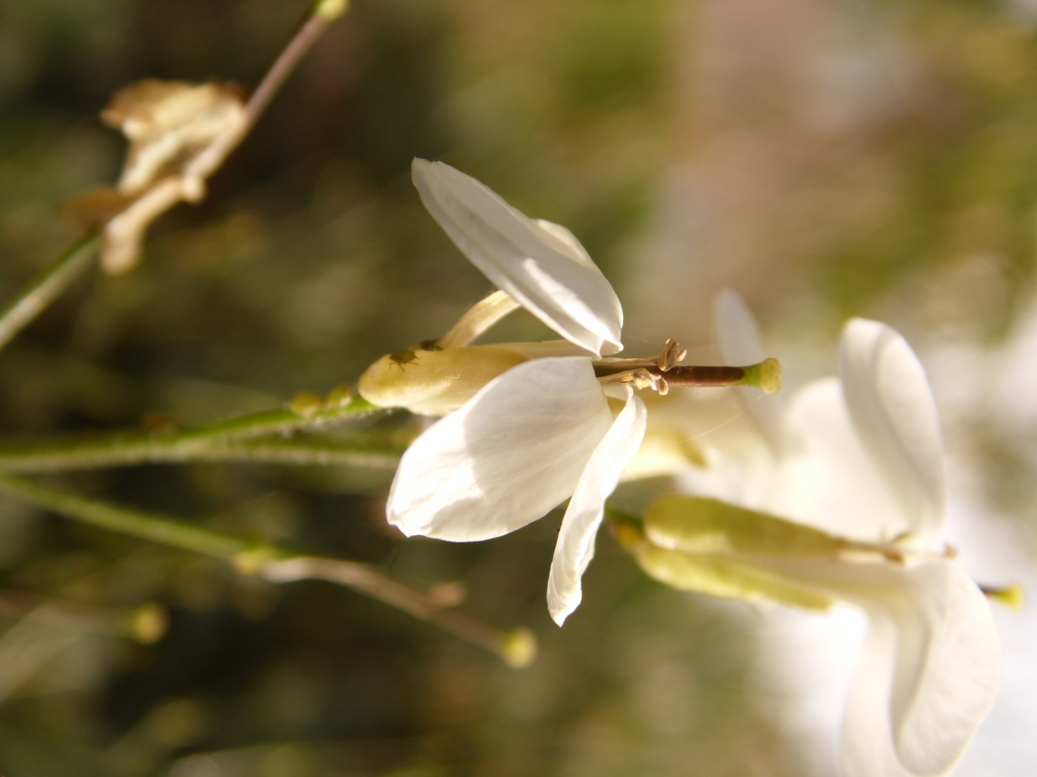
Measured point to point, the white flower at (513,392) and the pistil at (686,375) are 0.7 cm apart.
